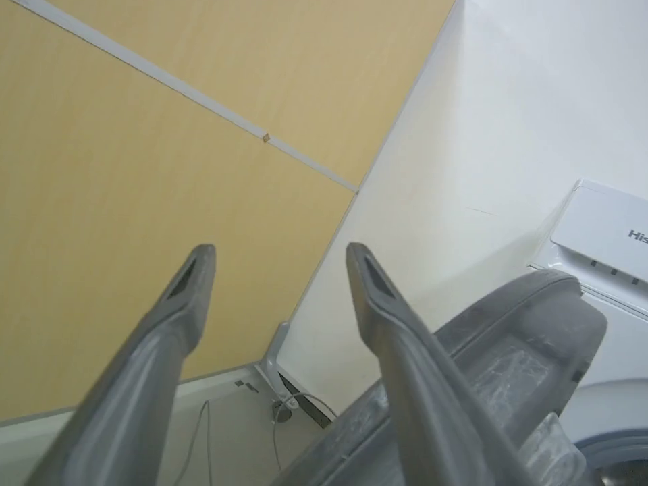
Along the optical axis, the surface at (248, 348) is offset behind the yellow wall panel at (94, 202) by 0.61 m.
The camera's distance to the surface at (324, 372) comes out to 1.19 m.
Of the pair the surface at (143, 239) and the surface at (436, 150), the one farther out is the surface at (436, 150).
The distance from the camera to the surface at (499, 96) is 1.02 m.
